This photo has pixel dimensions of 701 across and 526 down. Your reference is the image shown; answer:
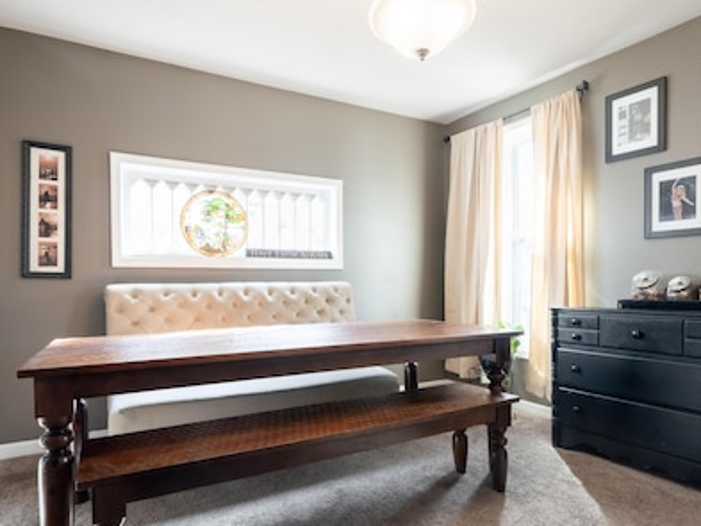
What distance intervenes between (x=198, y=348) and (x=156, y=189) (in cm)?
209

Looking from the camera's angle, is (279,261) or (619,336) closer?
(619,336)

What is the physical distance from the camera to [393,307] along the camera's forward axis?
4.31m

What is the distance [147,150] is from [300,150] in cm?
121

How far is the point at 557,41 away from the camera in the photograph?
3110 millimetres

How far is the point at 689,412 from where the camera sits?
2.23m

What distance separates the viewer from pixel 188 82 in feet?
11.4

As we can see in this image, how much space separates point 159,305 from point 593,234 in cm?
312

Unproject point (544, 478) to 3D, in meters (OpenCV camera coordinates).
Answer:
(1.06, 1.19, 2.34)

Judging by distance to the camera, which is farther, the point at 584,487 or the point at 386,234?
the point at 386,234

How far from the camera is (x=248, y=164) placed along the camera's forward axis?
3666 millimetres

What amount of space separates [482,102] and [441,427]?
3.17 m

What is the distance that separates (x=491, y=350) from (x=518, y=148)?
7.74 feet

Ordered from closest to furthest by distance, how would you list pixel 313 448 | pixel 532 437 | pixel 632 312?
pixel 313 448 < pixel 632 312 < pixel 532 437

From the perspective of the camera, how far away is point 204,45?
10.4 ft

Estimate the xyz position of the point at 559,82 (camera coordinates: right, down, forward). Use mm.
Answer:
(1618, -1372, 3564)

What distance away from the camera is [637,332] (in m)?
2.46

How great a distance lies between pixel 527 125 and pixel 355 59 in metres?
1.54

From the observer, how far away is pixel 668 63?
2.92 metres

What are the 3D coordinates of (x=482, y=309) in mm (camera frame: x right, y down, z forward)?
(1193, 433, 3987)

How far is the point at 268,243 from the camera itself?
3.78 metres

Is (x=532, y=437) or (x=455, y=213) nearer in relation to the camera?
(x=532, y=437)

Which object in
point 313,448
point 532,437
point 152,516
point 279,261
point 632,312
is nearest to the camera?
point 313,448
